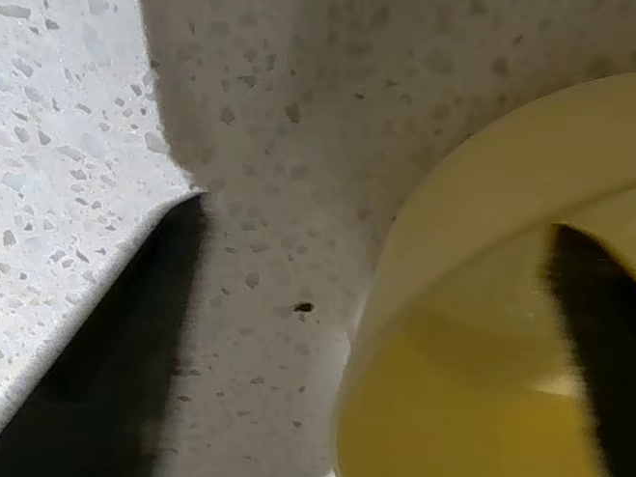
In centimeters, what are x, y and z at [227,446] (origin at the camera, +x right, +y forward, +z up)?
(-3.0, 20.2, -6.8)

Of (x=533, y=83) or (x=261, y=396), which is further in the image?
(x=261, y=396)

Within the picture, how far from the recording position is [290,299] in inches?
6.26

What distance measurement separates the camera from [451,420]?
0.16 meters

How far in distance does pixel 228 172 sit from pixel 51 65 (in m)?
0.04

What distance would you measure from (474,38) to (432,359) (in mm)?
80

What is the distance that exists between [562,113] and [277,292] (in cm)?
7.9

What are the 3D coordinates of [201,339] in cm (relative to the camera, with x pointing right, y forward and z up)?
(-3.1, 16.8, -2.7)

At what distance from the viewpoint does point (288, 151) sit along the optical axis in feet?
0.43

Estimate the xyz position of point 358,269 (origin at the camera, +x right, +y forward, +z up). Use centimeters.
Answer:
(1.0, 15.3, -0.8)

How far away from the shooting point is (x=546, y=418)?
17.0 cm

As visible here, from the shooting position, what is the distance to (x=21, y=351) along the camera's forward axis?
170mm

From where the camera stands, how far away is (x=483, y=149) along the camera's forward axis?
0.12 metres

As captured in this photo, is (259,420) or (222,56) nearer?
(222,56)

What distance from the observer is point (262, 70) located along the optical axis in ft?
0.39

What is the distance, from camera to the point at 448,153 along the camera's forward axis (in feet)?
0.43

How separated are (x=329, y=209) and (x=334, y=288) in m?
0.03

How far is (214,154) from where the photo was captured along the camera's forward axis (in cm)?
13.1

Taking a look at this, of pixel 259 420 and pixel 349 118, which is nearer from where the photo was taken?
pixel 349 118

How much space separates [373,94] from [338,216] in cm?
3.1

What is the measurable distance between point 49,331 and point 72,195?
0.157 feet
